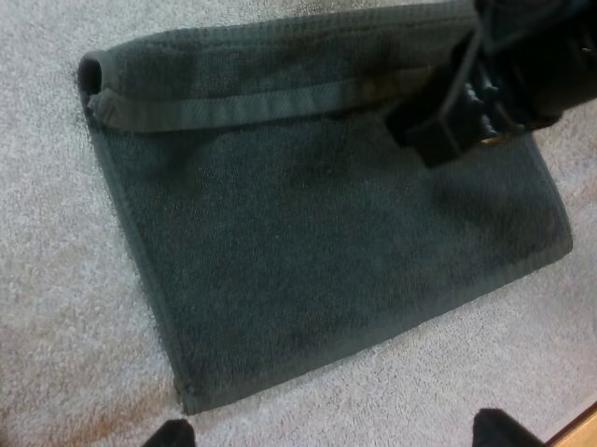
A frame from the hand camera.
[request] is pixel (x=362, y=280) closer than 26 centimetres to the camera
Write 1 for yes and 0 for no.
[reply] 0
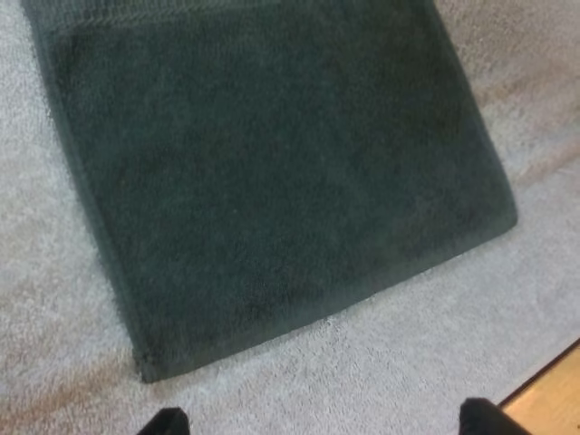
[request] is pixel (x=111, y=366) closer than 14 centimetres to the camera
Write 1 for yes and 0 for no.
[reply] 0
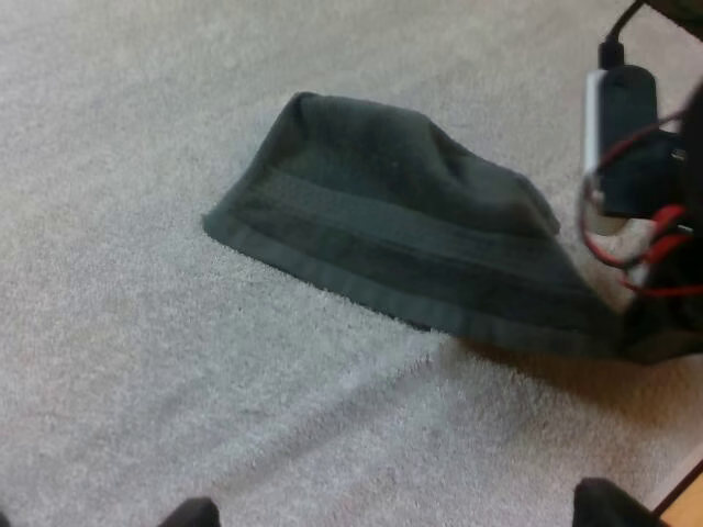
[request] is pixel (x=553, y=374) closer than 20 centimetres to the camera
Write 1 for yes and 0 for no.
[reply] 0
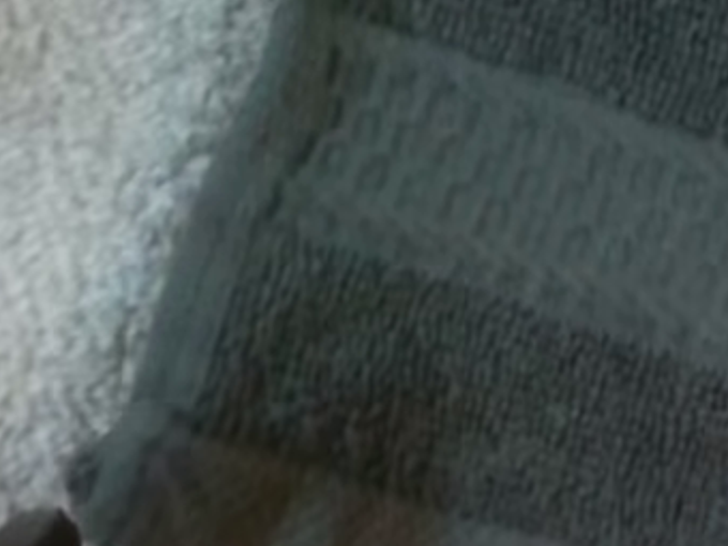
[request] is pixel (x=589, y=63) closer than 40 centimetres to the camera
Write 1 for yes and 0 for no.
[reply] 1
